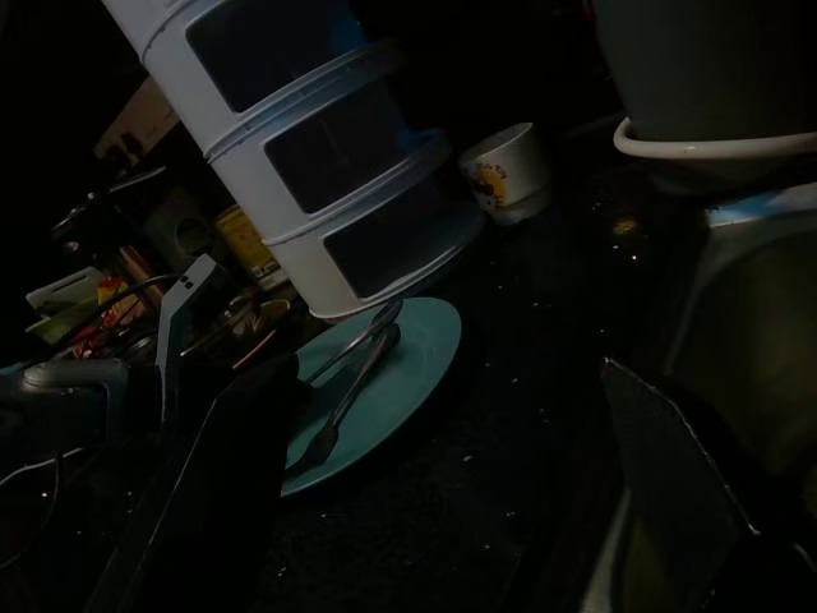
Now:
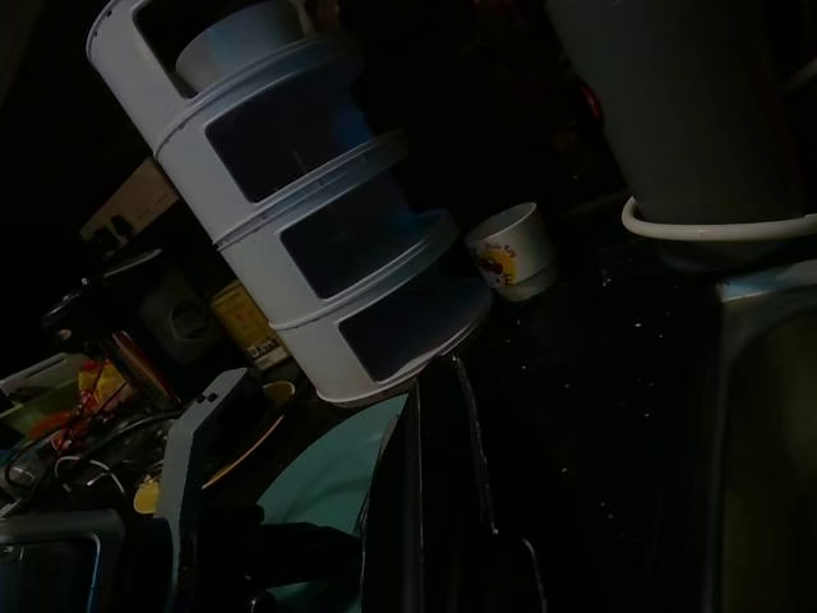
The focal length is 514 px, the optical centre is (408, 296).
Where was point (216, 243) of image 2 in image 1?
[206, 155]
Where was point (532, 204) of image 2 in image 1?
[529, 124]
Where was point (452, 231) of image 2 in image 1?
[443, 150]
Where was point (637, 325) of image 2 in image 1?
[615, 247]
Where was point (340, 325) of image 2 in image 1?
[325, 240]
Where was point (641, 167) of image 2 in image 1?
[634, 80]
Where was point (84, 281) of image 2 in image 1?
[91, 196]
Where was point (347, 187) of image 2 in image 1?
[332, 97]
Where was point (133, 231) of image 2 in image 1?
[143, 150]
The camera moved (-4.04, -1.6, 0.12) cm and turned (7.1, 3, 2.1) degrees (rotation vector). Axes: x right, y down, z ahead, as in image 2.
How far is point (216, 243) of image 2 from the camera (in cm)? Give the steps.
In image 1: (206, 155)
Lens distortion: small
Corrected for the turn = (206, 155) rotated by (-7.1, -3, -2.1) degrees = (176, 227)
Disparity in x = 176 - 216 = -40 px
Pixels from centre = 176 - 408 = -232 px
Depth = (focal length * move right - pixels from centre * move ahead) / disparity = (514 * (-4.04) - (-232) * 0.12) / (-40) = (-2076.56 - (-27.84)) / (-40) = -2048.72 / (-40) = 51.2 cm
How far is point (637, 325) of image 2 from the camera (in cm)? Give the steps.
In image 1: (615, 247)
Lens distortion: small
Corrected for the turn = (615, 247) rotated by (-7.1, -3, -2.1) degrees = (583, 304)
Disparity in x = 583 - 637 = -54 px
Pixels from centre = 583 - 408 = 175 px
Depth = (focal length * move right - pixels from centre * move ahead) / disparity = (514 * (-4.04) - 175 * 0.12) / (-54) = (-2076.56 - 21) / (-54) = -2097.56 / (-54) = 38.8 cm
